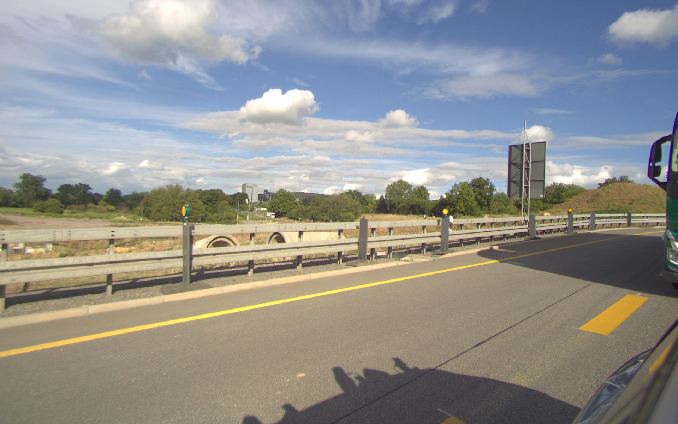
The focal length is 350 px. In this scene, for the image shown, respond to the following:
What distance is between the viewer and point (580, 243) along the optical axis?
1541 cm

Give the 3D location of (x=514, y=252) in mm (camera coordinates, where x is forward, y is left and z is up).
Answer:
(12410, -6365, -1501)

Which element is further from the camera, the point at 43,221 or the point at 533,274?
the point at 43,221

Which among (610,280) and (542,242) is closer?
(610,280)

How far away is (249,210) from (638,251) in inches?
2819

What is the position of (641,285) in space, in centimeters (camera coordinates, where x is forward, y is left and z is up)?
(697, -609, -148)

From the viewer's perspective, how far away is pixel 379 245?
32.6ft

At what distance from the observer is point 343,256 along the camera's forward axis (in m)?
11.1

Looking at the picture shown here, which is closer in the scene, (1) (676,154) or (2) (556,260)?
(1) (676,154)

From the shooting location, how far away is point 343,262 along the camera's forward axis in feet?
31.6

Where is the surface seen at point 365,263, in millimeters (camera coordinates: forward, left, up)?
(9002, -797, -1374)

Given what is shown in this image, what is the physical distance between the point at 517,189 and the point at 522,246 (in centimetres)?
711

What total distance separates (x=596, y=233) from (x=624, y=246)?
24.7ft

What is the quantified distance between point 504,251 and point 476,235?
4.35 feet

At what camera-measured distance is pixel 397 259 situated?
33.6ft

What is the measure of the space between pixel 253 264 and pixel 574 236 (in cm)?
1817

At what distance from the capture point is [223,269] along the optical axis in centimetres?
851

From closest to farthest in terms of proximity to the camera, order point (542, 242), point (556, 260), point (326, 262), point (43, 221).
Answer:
point (326, 262) → point (556, 260) → point (542, 242) → point (43, 221)

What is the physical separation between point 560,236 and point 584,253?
753 centimetres

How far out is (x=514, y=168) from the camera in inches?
802

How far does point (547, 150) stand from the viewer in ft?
62.5

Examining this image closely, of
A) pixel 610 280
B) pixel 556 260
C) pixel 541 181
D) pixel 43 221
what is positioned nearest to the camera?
pixel 610 280

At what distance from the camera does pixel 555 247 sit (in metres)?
13.7
